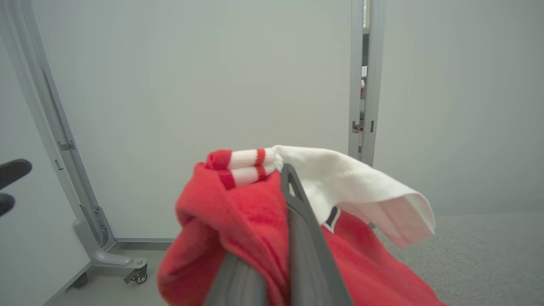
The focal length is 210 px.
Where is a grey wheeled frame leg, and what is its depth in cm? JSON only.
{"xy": [103, 258], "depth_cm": 67.8}
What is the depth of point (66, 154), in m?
0.655
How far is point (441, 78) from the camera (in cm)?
53.5
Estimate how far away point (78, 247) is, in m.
0.648
